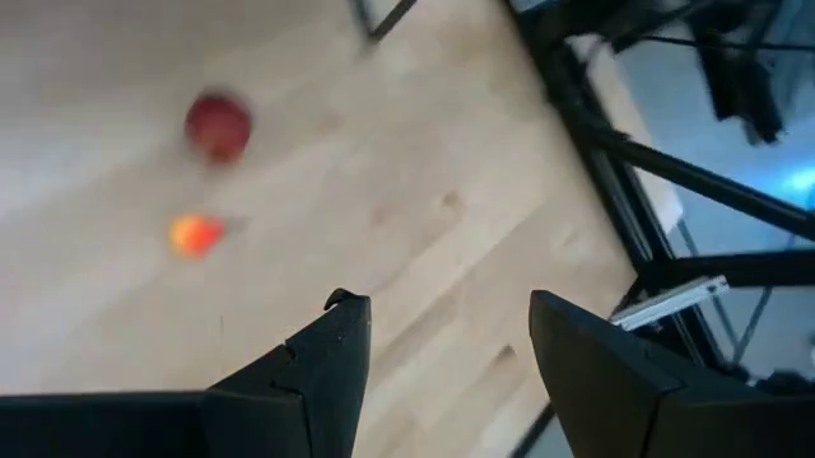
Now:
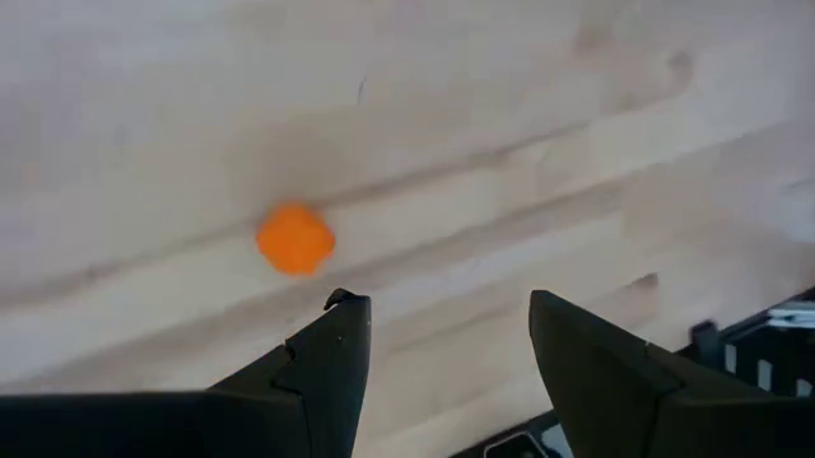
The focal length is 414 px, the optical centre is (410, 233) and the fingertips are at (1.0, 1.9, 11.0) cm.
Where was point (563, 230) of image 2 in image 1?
[424, 348]
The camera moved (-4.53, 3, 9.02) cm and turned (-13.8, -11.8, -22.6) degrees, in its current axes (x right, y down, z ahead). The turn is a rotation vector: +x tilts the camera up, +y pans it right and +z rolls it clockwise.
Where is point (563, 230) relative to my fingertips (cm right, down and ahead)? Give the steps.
In image 1: (424, 348)
Lens distortion: small
With the camera's turn undone = (424, 348) rotated by (13.8, 11.8, 22.6) degrees = (481, 262)
Disparity in x = 481 - 563 = -82 px
Pixels from centre = 481 - 410 = 71 px
Depth = (focal length * move right - pixels from centre * move ahead) / disparity = (414 * (-4.53) - 71 * 9.02) / (-82) = (-1875.42 - 640.42) / (-82) = -2515.84 / (-82) = 30.7 cm
Right of the camera = (x - centre x) * depth / focal length = (563 - 410) * 30.7 / 414 = 11.3 cm
Down from the camera = (y - centre y) * depth / focal length = (230 - 233) * 30.7 / 414 = -0.2 cm
From the fingertips = (right, down, depth) - fingertips = (11.3, -0.2, 30.7) - (1.0, 1.9, 11.0) = (10.3, -2.1, 19.7) cm
Between the fingers? no
